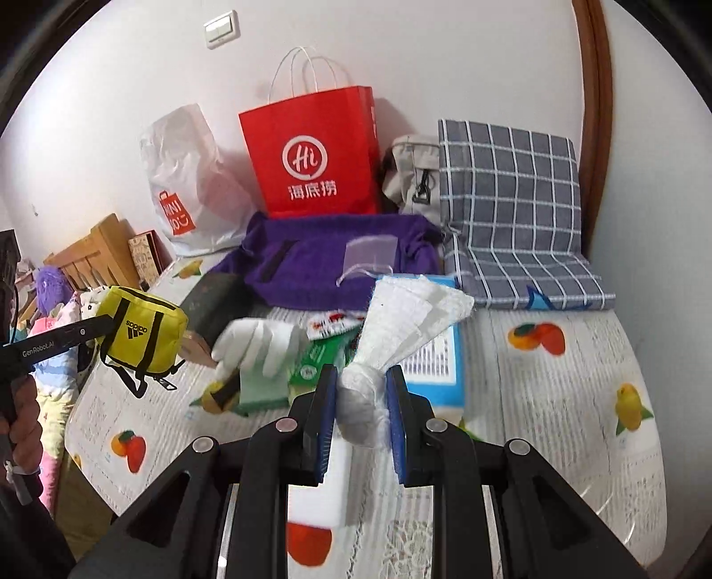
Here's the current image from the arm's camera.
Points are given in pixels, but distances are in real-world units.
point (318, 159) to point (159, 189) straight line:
0.33 m
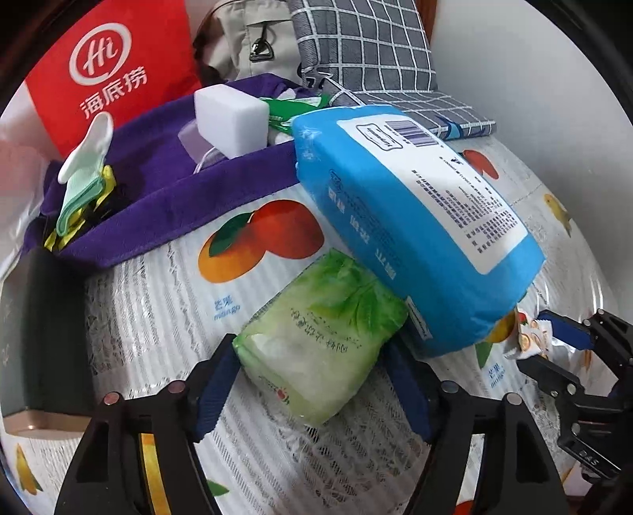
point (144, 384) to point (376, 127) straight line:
0.21 m
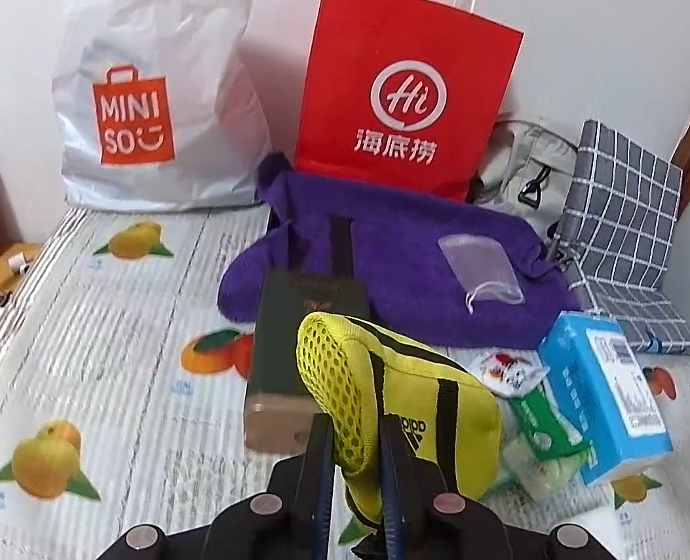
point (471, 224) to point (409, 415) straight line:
0.41 m
